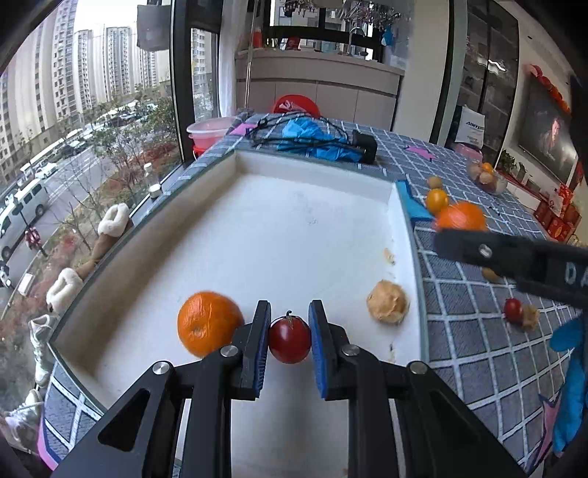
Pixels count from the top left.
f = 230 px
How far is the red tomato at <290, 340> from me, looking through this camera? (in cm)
10.2 centimetres.
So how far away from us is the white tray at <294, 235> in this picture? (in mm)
Estimated at 199 millimetres.
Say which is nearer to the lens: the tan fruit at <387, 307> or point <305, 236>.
The tan fruit at <387, 307> is closer.
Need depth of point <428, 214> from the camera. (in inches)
Depth: 9.7 inches.
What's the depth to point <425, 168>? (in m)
I'd estimate 0.375 metres.
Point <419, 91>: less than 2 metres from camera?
yes
